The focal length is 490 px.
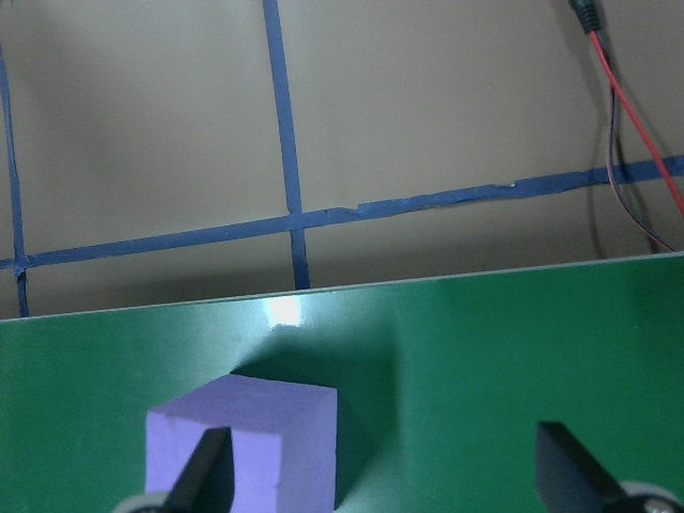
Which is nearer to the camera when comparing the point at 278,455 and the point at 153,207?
the point at 278,455

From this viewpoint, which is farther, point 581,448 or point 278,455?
point 278,455

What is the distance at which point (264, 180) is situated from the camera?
1.047ft

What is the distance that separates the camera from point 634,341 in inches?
7.42

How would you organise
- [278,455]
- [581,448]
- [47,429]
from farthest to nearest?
[47,429]
[278,455]
[581,448]

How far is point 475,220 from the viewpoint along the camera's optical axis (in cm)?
27.6

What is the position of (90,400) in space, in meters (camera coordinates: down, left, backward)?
(0.081, 0.143, -0.276)

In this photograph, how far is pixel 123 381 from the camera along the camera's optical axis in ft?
0.881

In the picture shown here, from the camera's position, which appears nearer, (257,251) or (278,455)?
(278,455)

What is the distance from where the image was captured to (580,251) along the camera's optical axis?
259 mm

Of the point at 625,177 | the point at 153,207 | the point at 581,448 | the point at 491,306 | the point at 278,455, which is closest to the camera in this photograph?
the point at 581,448

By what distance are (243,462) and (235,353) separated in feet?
0.232

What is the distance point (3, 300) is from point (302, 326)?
305mm

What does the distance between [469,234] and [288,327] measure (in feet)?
0.377

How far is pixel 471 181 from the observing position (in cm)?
27.6

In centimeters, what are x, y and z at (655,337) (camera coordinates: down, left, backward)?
(3.1, -11.7, -18.6)

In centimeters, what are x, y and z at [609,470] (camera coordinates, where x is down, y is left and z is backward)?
(8.3, -10.2, -19.0)

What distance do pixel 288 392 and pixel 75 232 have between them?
246 millimetres

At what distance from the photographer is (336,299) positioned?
22.9 centimetres

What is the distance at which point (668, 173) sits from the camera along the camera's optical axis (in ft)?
0.775

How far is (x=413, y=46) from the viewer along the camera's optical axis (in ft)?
0.936

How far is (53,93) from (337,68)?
232mm

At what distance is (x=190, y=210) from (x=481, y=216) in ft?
0.631
